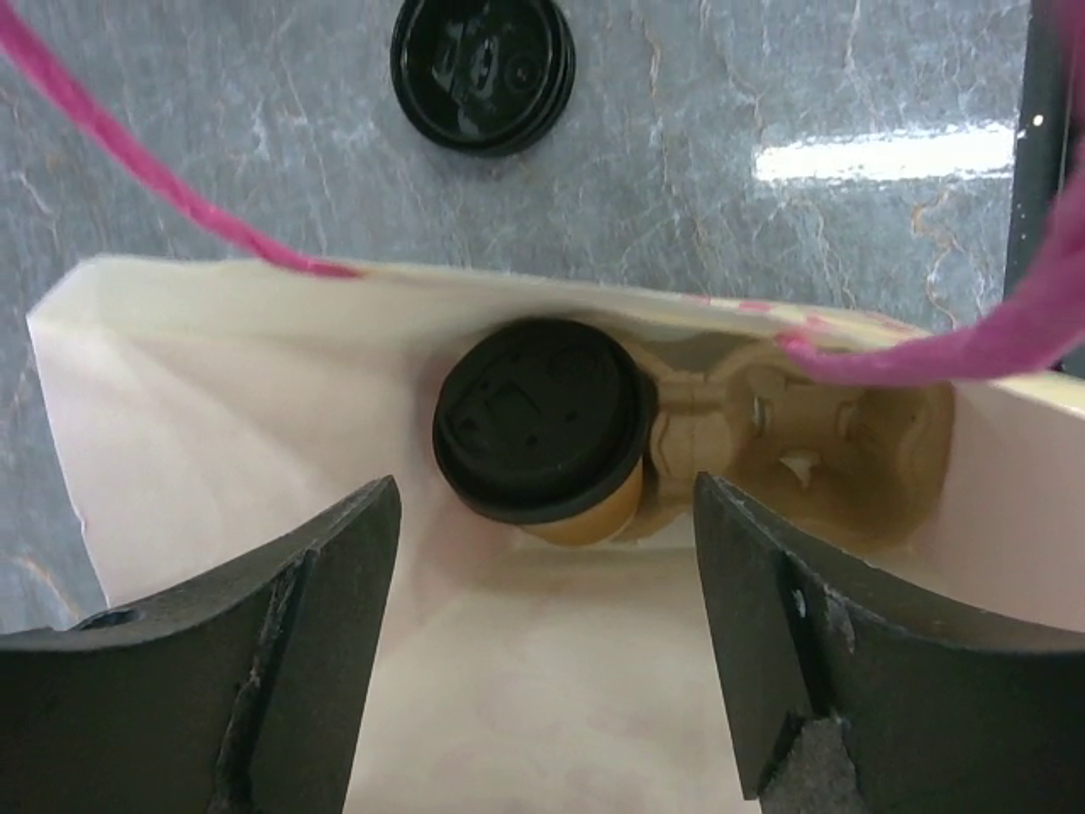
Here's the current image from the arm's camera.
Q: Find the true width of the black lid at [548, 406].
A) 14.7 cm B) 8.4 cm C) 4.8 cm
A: B)
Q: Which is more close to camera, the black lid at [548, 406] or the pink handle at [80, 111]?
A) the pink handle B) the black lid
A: B)
